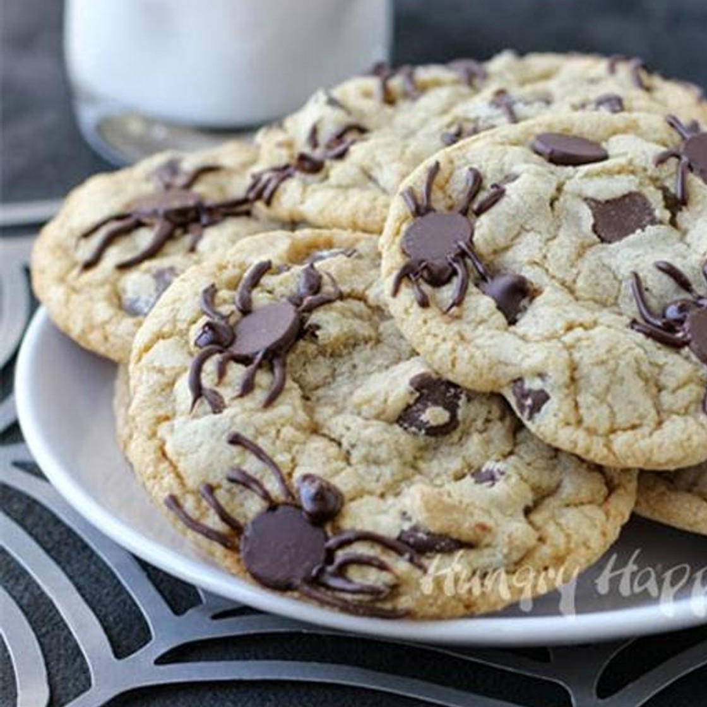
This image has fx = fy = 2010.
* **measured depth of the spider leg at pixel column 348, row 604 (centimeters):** 34
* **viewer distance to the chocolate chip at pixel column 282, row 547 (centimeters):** 35
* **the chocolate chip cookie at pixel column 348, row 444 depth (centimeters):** 36
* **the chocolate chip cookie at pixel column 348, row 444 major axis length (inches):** 3
